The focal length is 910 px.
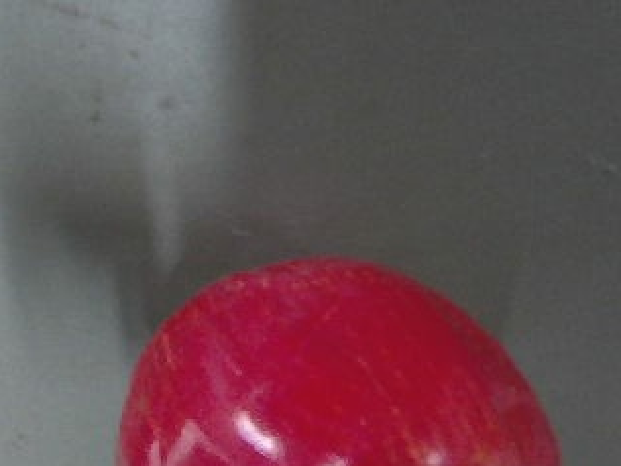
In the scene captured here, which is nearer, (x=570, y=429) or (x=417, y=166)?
(x=417, y=166)

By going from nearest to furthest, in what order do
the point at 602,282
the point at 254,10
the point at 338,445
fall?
the point at 338,445 → the point at 254,10 → the point at 602,282

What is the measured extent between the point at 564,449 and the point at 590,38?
9.6cm

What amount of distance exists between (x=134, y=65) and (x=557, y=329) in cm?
10.9

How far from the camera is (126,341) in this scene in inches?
7.97

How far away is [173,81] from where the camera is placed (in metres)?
0.184

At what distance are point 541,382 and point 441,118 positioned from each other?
6.7 cm

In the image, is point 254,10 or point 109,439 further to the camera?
point 109,439

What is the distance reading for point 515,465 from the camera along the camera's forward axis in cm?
15.0

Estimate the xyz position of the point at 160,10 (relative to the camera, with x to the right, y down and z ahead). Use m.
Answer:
(-0.030, -0.044, 0.179)

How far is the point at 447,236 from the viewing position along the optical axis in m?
0.198

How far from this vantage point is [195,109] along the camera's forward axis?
18.6 centimetres

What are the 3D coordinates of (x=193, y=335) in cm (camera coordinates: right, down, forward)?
(-2.0, 1.8, 15.7)

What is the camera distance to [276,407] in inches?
5.73

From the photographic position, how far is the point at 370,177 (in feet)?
0.631

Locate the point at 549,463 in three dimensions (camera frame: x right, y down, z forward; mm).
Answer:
(41, 40, 159)

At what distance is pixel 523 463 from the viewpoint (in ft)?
0.496

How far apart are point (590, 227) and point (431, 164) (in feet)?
0.125

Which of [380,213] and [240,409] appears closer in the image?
[240,409]

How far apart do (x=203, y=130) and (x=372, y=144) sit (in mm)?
35

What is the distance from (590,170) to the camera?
194 millimetres

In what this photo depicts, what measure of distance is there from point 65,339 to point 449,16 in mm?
108

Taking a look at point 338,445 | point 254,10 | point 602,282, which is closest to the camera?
point 338,445
